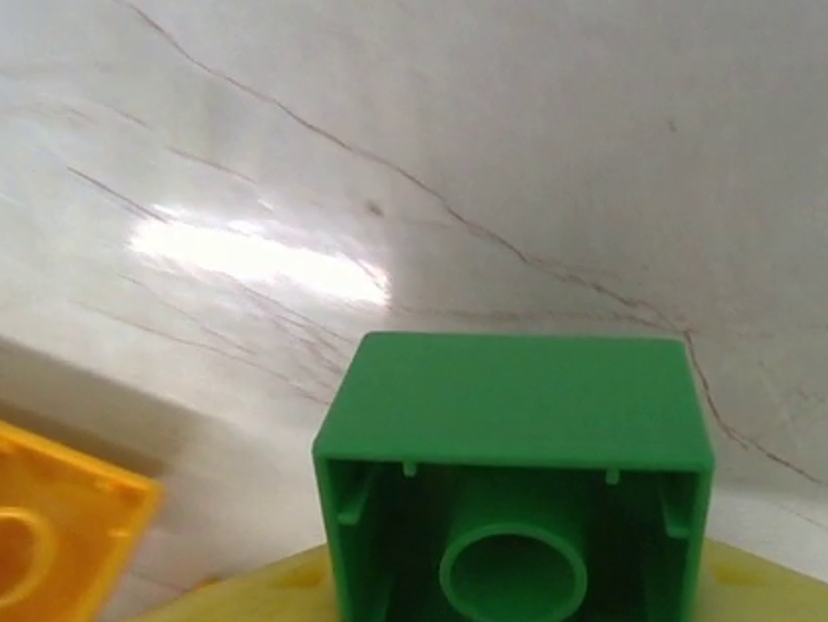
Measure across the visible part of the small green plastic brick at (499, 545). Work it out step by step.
Actual span ≈ 3.2 cm
Endpoints: (331, 545), (700, 545)
Span in the image = 700 - 331 = 369 px
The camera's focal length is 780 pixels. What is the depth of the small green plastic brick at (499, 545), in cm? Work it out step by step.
Distance = focal length · actual span / span in the image = 780 · 3.2 / 369 = 6.8 cm
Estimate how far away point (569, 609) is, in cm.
7.1
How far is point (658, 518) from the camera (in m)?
0.07
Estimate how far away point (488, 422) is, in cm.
6.8
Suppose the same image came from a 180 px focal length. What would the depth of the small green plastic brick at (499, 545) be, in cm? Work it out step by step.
Distance = focal length · actual span / span in the image = 180 · 3.2 / 369 = 1.6 cm
